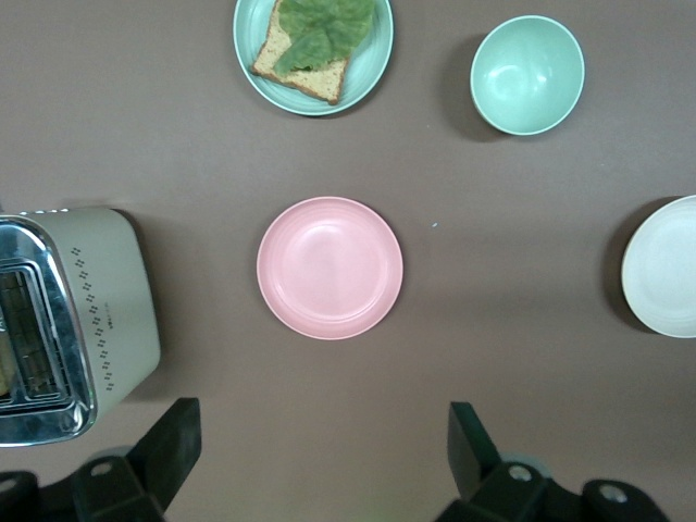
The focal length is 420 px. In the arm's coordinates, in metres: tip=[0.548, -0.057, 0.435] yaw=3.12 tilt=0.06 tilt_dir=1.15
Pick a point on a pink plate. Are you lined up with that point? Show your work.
Pink plate: at (330, 265)
Going straight down, the gripper lands at: (351, 266)
Error right in the picture ≈ -0.029 m
Error up in the picture ≈ 0.001 m
Picture right, in the arm's axes = (cos(yaw), sin(yaw)) = (cos(3.12), sin(3.12)) = (-1.000, 0.022)
Picture up, in the arm's axes = (-sin(yaw), cos(yaw)) = (-0.022, -1.000)
Move = error right * picture right + error up * picture up = -0.029 * (-1.000, 0.022) + 0.001 * (-0.022, -1.000) = (0.029, -0.002) m
Goal = tip + move = (0.548, -0.057) + (0.029, -0.002) = (0.577, -0.059) m
Length of the move = sqrt(0.029^2 + (-0.002)^2) = 0.029 m
Lined up (within 0.02 m)? 0.029 >= 0.02, so no
